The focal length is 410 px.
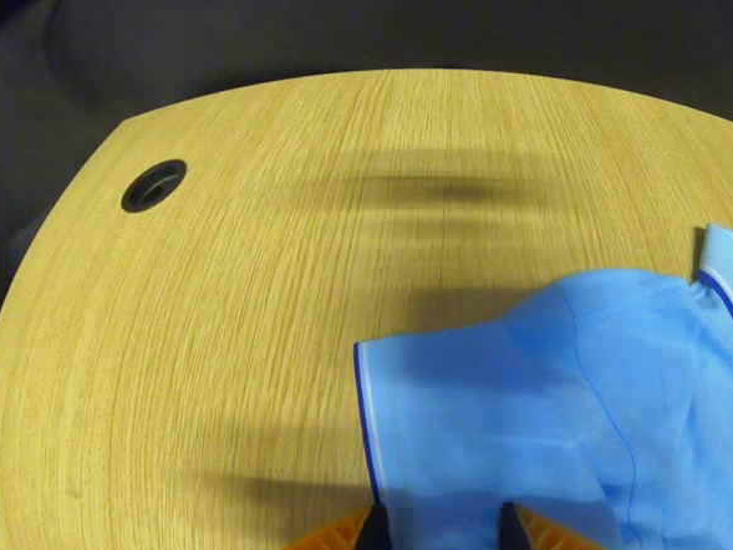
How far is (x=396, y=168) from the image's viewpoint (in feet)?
0.686

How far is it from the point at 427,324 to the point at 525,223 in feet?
0.245

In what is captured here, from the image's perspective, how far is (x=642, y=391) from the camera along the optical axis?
0.411 feet

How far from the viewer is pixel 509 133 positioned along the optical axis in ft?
0.711

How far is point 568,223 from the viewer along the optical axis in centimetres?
17.5

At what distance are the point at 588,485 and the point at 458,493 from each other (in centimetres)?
5.1

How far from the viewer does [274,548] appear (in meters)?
0.118

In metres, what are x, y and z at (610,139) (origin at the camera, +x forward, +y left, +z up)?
(0.209, -0.147, 0.108)

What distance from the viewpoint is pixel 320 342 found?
16.0 centimetres

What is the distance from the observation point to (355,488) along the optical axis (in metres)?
0.127

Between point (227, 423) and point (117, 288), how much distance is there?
0.120m

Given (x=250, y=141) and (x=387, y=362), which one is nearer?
(x=387, y=362)

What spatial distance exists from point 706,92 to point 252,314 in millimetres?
398

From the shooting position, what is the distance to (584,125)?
0.718 feet

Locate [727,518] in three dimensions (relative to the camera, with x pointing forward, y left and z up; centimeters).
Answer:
(8.1, -14.6, -10.8)

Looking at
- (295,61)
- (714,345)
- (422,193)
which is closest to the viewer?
(714,345)

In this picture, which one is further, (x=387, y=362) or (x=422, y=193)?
(x=422, y=193)

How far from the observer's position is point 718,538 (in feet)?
0.253

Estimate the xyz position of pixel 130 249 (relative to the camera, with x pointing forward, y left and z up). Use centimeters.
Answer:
(21.5, 14.6, 2.5)

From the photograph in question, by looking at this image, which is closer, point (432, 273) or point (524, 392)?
point (524, 392)

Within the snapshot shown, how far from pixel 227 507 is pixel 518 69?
37.5 centimetres

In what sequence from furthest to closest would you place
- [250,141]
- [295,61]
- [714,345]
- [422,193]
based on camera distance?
[295,61], [250,141], [422,193], [714,345]

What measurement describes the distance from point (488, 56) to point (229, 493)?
1.176 ft
